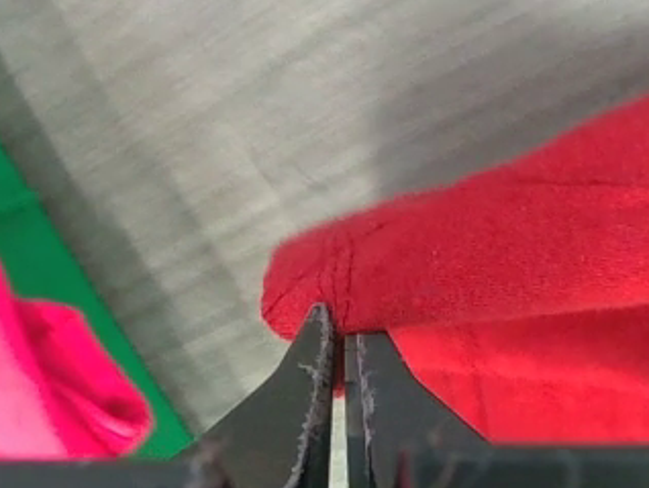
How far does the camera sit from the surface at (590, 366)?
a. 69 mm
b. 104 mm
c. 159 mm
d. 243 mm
d

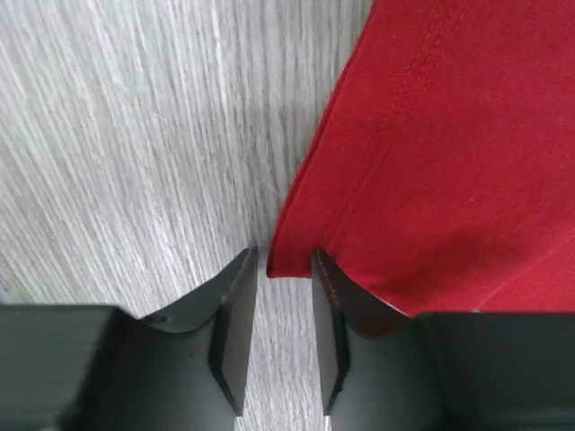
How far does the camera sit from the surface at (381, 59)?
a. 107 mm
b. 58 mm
a

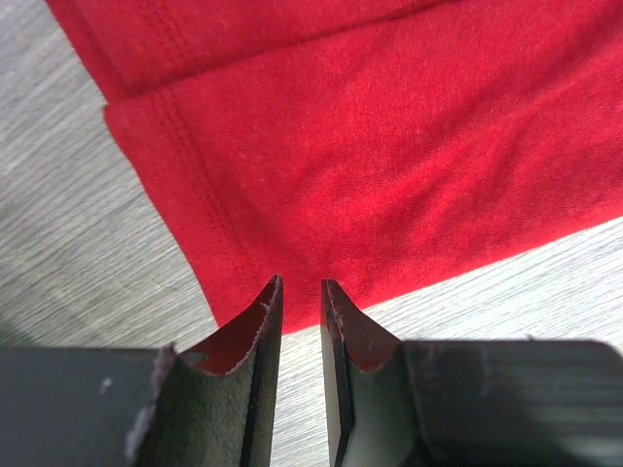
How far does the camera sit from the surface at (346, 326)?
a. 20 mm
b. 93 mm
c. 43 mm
b

